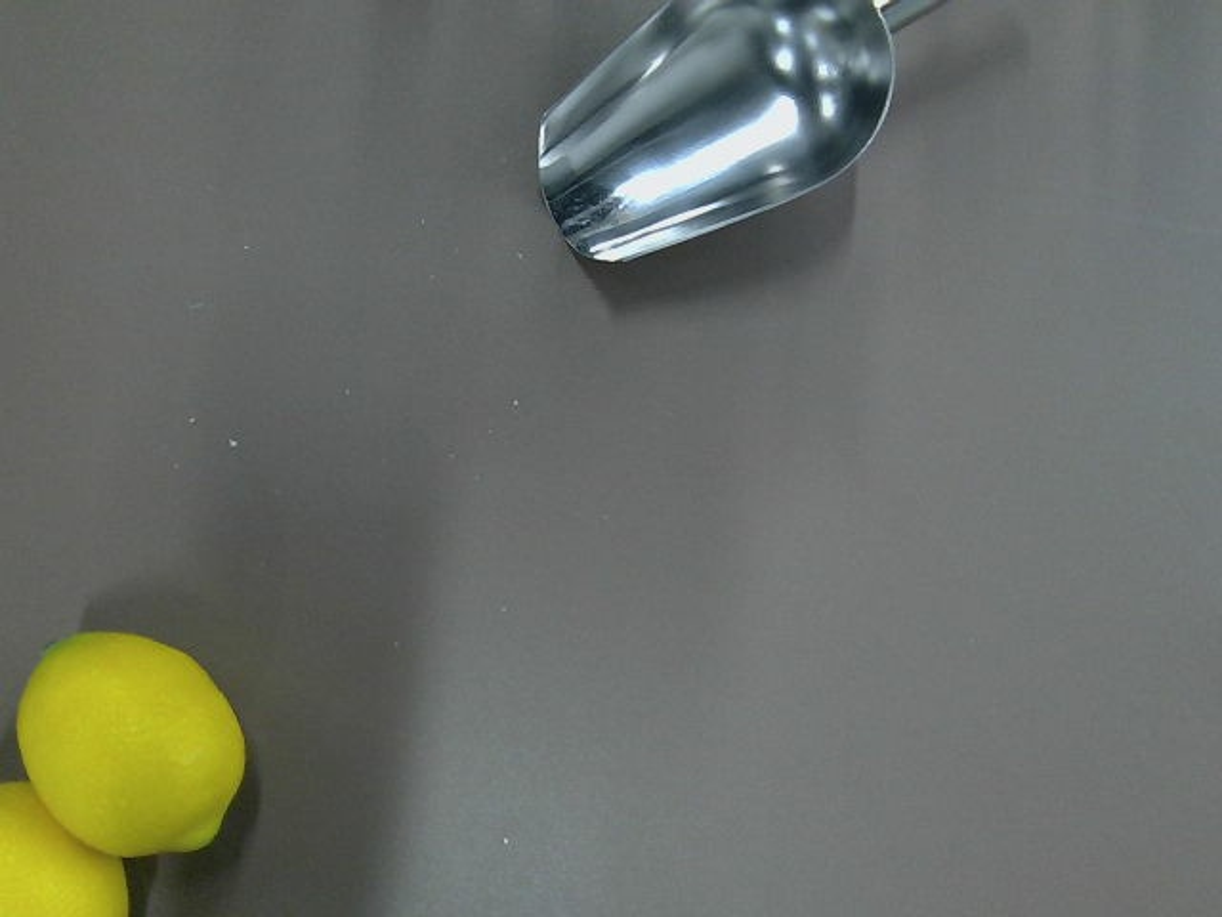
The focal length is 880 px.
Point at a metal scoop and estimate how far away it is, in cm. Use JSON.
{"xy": [728, 134], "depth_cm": 36.2}
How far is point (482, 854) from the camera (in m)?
0.366
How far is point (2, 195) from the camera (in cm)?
36.8
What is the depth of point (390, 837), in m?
0.365
